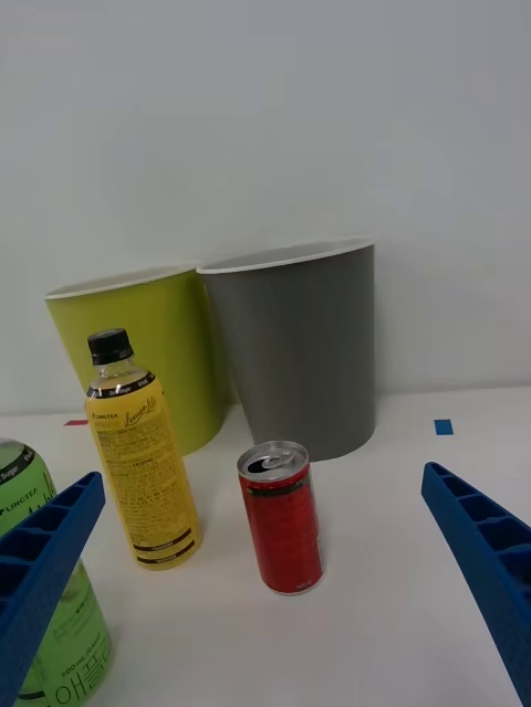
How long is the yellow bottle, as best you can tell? Approx. 20.7 centimeters.
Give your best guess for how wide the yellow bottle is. Approx. 6.1 centimeters.
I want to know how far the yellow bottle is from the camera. Approx. 33.8 centimeters.
